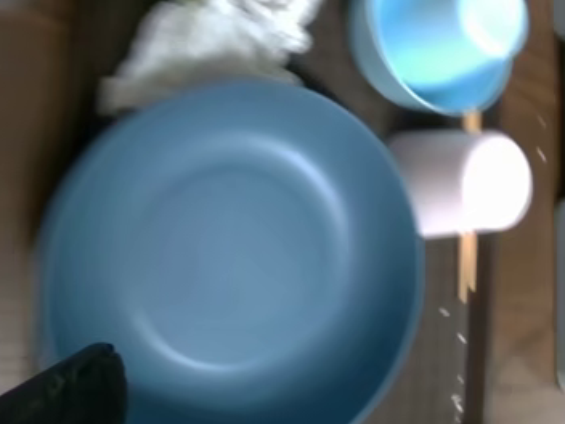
Of point <320, 269> and point <463, 296>, which has the smaller depth? Answer in a sentence.
Comparing point <320, 269> with point <463, 296>, the nearer to the camera is point <320, 269>.

Estimate the distance between the camera and point <387, 182>. Tell me briefly.
The distance between the lens and point <387, 182> is 307 mm.

From the camera, how far is point <389, 291>? Tell me briefly.
The depth of point <389, 291> is 322 mm.

I'm trying to tell which is farther from the camera, point <461, 423> or point <260, 403>. Answer in a sentence.
Out of point <461, 423> and point <260, 403>, the one further from the camera is point <461, 423>.

